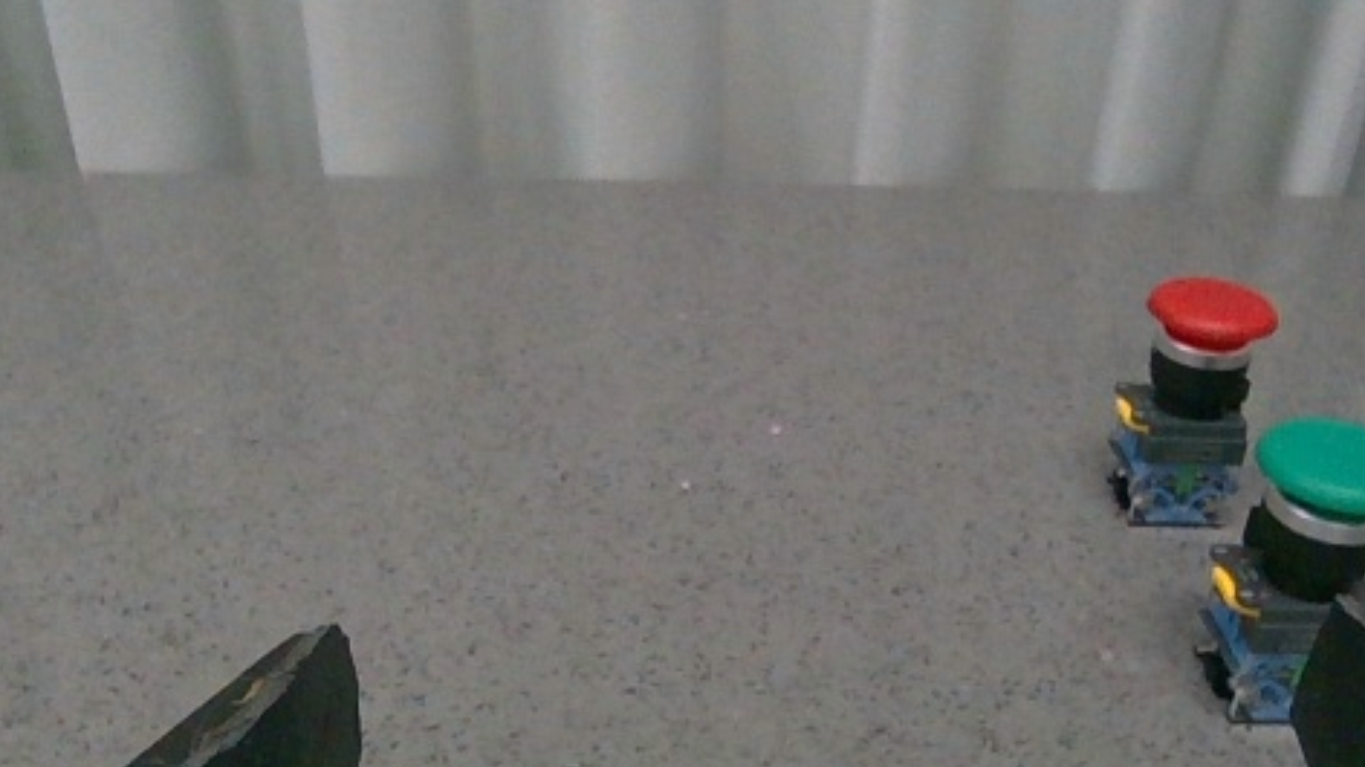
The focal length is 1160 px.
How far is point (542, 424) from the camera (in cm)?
43.4
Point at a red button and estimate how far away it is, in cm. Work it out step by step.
Position in the image: (1210, 314)
Endpoints: (1152, 315), (1276, 315)
Apparent size = 1276 - 1152 = 124 px
Physical size ≈ 3.6 cm
Distance from the camera = focal length * physical size / apparent size = 1160 * 3.6 / 124 = 33.7 cm
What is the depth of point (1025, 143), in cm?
67.9
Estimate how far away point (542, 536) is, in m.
0.371
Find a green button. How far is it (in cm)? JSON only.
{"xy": [1337, 467], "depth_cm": 27.9}
